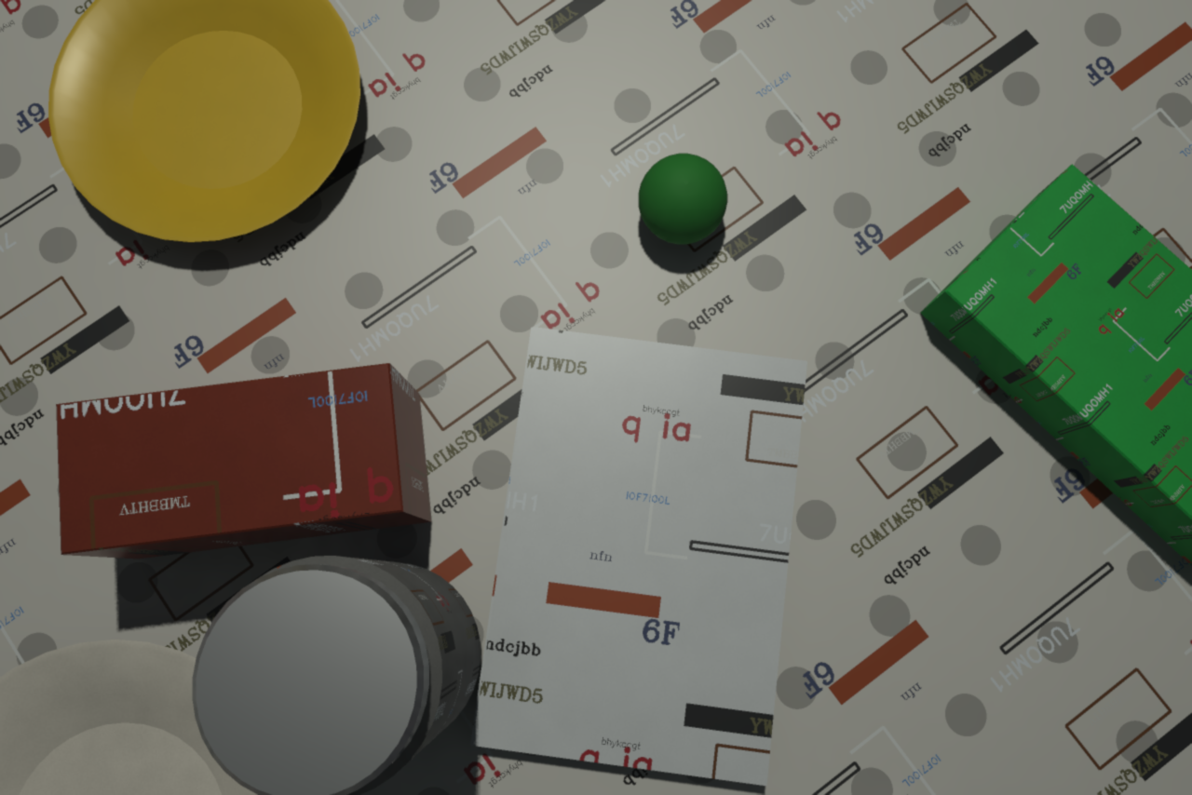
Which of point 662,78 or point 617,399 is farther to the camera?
point 662,78

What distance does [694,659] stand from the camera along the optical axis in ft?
1.526

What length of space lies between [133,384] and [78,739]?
0.166 meters

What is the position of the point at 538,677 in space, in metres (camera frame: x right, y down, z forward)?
(-0.026, 0.126, 0.464)

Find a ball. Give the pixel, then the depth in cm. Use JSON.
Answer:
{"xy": [683, 198], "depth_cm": 47.3}

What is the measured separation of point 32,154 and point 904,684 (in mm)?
501

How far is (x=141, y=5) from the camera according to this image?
520mm

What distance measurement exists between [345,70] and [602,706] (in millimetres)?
329

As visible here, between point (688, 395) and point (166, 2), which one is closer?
point (688, 395)

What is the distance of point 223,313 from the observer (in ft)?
1.664

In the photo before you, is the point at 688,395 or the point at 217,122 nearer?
the point at 688,395

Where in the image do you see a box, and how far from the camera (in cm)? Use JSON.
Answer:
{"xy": [241, 464], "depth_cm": 42.1}

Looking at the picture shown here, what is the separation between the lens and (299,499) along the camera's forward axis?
41.9 cm

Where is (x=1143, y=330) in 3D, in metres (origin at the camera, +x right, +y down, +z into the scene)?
(0.246, -0.030, 0.463)

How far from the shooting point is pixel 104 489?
42.0 centimetres

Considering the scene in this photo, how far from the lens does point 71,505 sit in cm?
41.9

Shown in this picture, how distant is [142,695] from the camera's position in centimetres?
46.5

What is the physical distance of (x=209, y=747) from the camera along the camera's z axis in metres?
0.337

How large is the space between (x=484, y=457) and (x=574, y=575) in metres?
0.072
